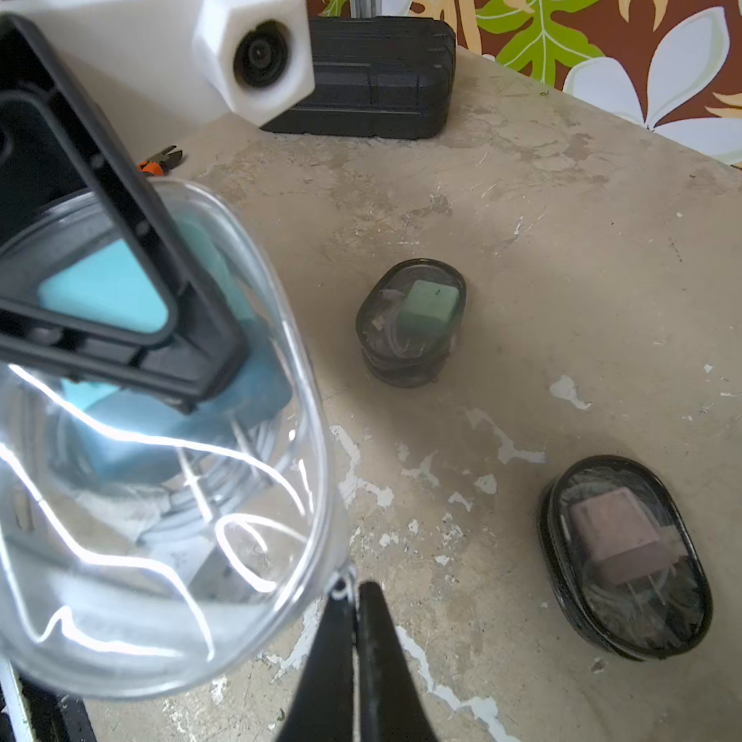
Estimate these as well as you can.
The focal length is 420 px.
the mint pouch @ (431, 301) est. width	42 millimetres
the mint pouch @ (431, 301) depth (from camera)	339 millimetres
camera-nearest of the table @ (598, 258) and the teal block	The teal block
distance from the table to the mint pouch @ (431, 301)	177 millimetres
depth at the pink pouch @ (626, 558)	241 millimetres
